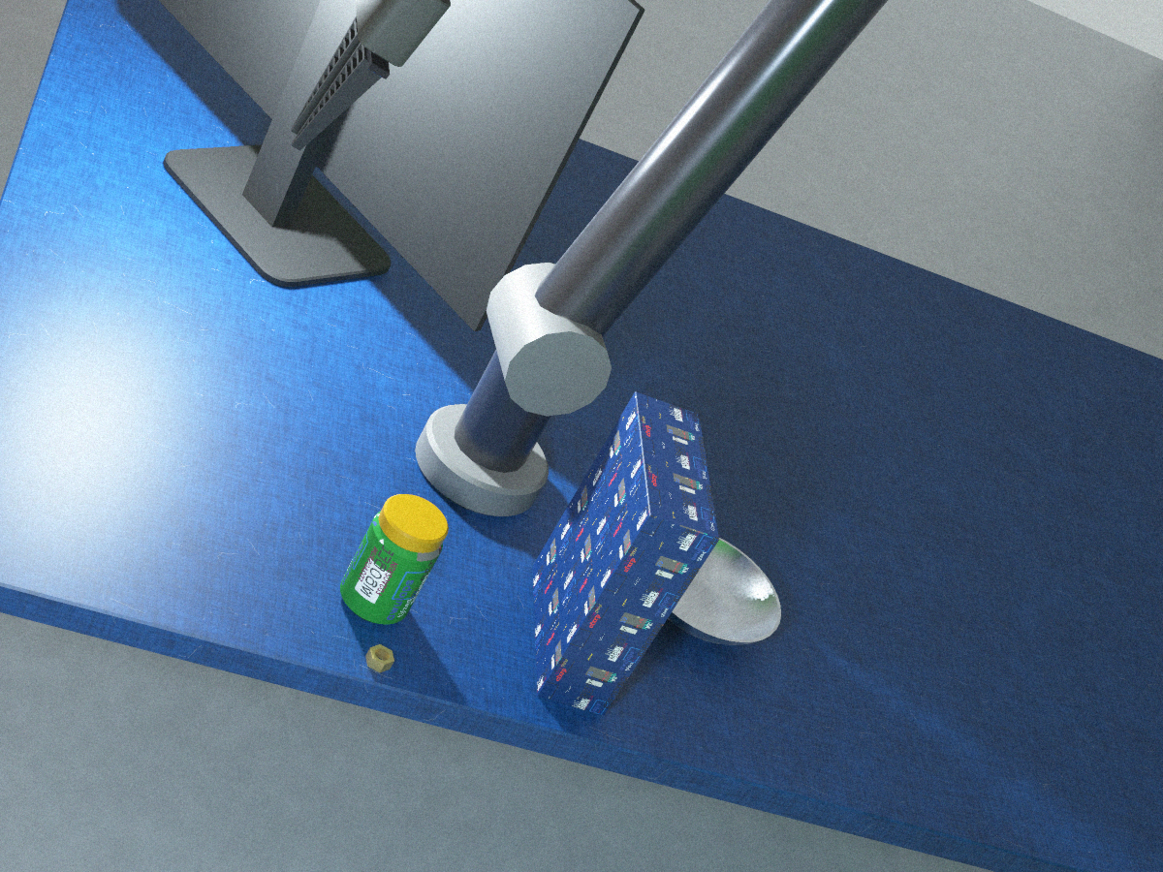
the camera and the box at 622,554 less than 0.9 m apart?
No.

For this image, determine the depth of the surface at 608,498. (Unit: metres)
1.53

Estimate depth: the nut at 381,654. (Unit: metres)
1.48

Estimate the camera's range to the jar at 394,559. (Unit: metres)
1.47

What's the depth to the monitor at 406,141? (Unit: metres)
1.78

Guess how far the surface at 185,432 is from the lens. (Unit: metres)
1.60

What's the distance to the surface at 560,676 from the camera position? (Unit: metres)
1.52

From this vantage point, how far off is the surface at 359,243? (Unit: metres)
1.94

